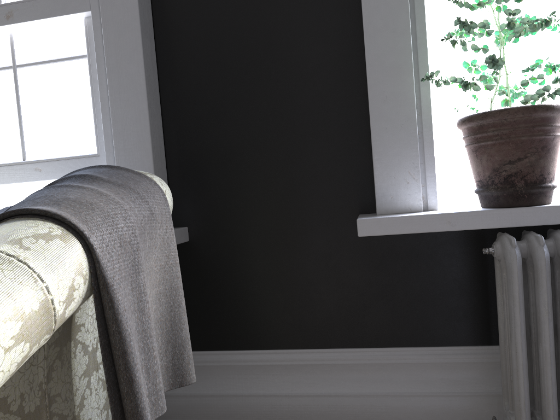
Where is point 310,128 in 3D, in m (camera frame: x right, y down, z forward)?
(0.13, -0.40, 2.10)

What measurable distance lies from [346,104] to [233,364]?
1.26 m

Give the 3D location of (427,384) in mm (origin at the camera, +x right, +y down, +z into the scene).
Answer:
(628, 701, 2059)

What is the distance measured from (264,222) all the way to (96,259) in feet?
4.40

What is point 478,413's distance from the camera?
201 centimetres

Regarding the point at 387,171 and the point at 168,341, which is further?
the point at 387,171

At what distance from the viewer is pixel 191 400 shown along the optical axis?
2.25 m

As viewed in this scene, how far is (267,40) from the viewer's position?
2114 millimetres

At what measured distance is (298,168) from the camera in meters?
2.12

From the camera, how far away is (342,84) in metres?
2.06

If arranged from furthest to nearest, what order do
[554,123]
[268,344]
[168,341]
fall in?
[268,344], [554,123], [168,341]

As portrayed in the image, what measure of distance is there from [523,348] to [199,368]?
1365mm

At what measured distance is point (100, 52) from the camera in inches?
84.4

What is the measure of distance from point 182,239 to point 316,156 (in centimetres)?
70

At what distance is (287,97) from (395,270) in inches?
34.6

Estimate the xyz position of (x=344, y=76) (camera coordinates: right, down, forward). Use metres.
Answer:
(0.27, -0.61, 2.06)

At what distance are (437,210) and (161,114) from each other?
129 cm

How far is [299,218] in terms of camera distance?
7.01ft

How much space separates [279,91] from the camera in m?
2.12

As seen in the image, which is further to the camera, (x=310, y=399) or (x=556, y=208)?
(x=310, y=399)

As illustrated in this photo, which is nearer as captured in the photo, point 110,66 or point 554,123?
point 554,123

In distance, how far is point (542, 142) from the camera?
165 cm

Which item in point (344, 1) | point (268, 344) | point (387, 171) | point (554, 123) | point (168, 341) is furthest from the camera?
point (268, 344)
